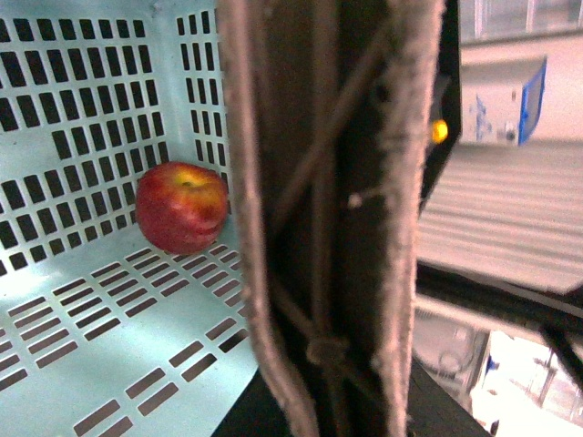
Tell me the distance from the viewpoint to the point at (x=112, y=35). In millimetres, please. Depth: 274 mm.
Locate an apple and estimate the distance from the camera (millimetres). (x=183, y=206), 295 mm
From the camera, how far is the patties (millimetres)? I can't spot any patties.
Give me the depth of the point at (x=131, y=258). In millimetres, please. The camera is 319 mm from the point at (x=131, y=258).
